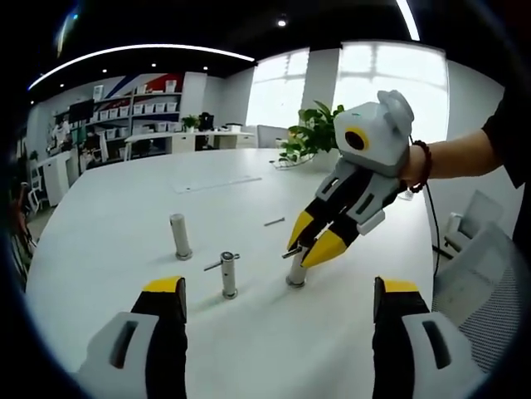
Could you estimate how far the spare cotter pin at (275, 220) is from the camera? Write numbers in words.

Thirty-five centimetres

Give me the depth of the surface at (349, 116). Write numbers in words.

Fourteen centimetres

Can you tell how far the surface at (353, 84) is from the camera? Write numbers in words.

Two hundred six centimetres

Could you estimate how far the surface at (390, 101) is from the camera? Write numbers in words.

Eleven centimetres

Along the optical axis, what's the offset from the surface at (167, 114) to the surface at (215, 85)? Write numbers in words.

Sixty-eight centimetres

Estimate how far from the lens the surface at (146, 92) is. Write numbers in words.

Three hundred twenty centimetres

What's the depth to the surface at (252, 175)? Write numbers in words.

Sixty-two centimetres

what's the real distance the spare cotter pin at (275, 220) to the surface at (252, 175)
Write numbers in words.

Thirty-one centimetres

